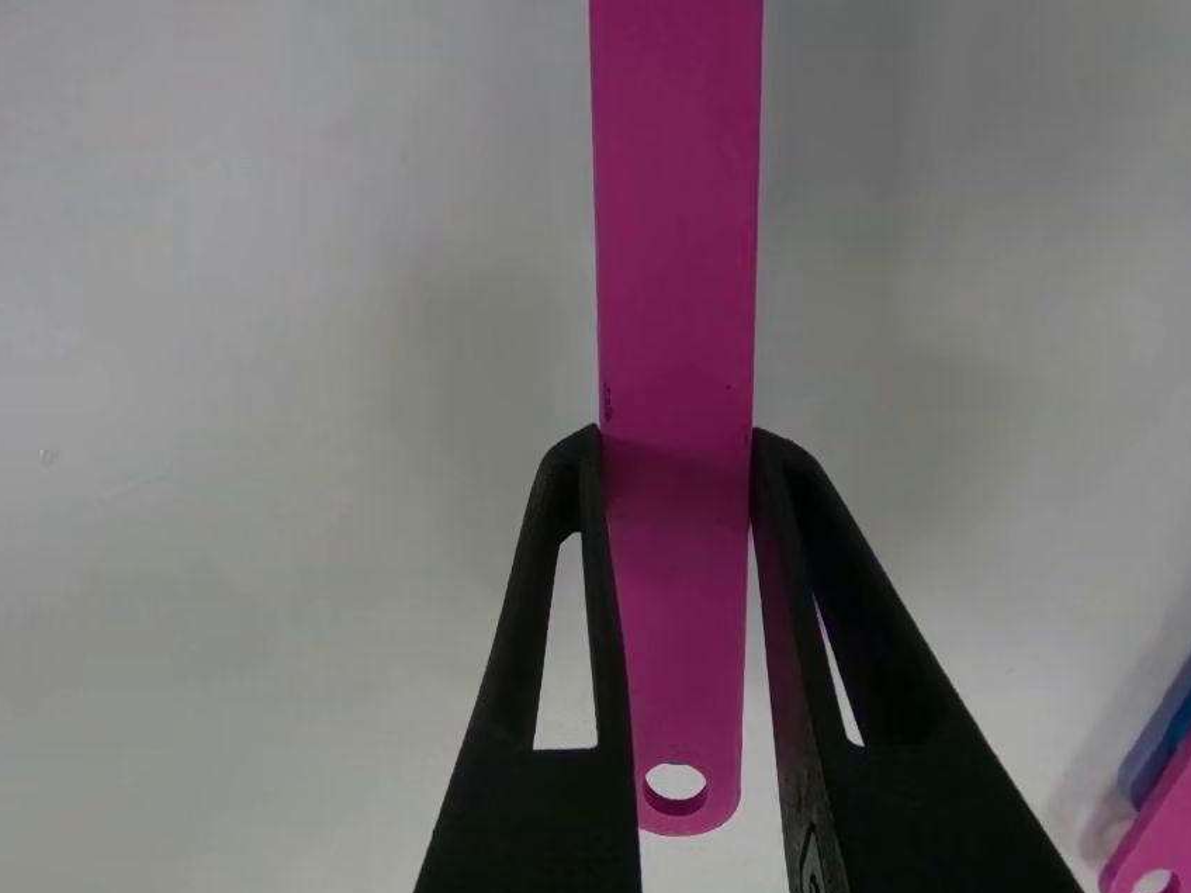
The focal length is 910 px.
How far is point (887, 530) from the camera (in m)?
0.17
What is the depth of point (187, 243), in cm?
14.6
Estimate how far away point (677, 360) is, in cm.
11.3
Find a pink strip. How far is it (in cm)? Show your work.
Position in the image: (675, 353)
Opposite edges: (601, 418), (751, 418)
Size in the image = 751 − 601 = 150 px
Actual size ≈ 1.9 cm
Distance = focal length × actual size / size in the image = 910 × 1.9 / 150 = 11.5 cm
